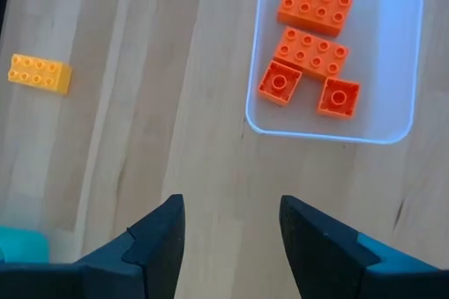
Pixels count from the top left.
Confirm or deny: the four-stud red-orange block seen at (280, 78) is wider than 7.5 cm. (yes/no) Answer: no
Depth reading at the eight-stud orange block seen at (318, 16)? Use cm. Roughly is fine. Digits only. Answer: 27
